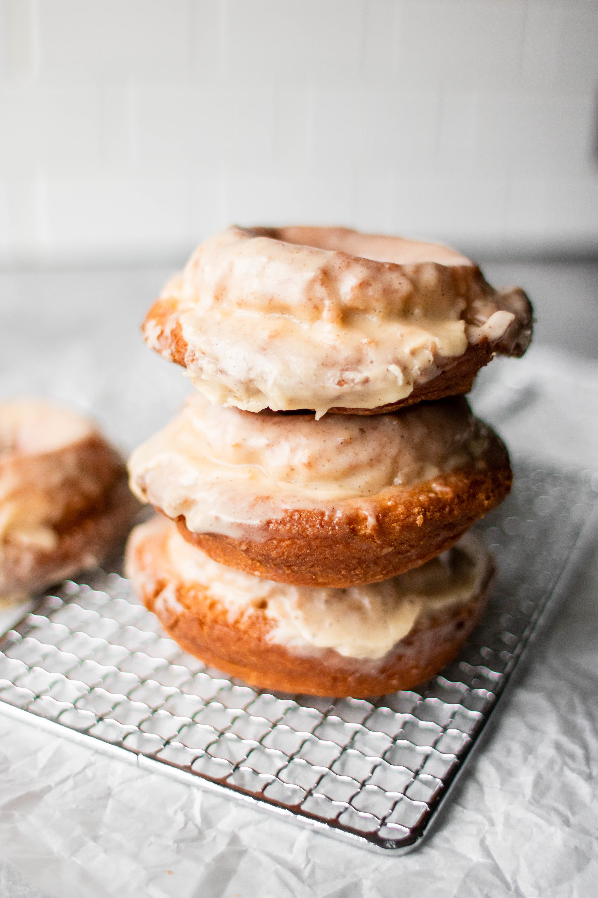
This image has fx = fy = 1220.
End to end, the donut located at [331, 321] spans about 8.6 cm.
The physical width of the stack of donuts comes out to 8.6 cm.
The donut located at [331, 321] lies at a distance from the stack of donuts located at [324, 457] of about 3.3 cm.
The z-distance from the camera to the donut located at [331, 321] is 27.1 cm.
